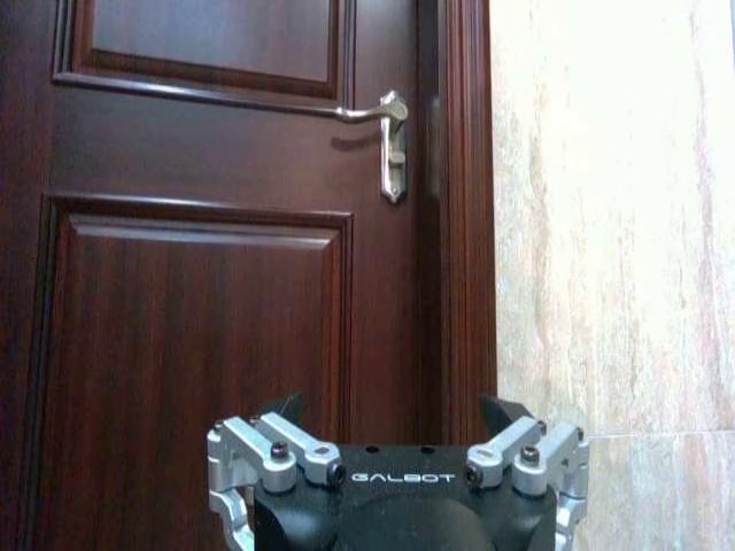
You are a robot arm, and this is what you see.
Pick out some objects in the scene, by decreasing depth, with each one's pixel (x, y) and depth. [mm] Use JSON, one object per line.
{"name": "silver door handle", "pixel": [393, 110], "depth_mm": 612}
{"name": "brown wooden door", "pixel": [188, 246], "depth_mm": 548}

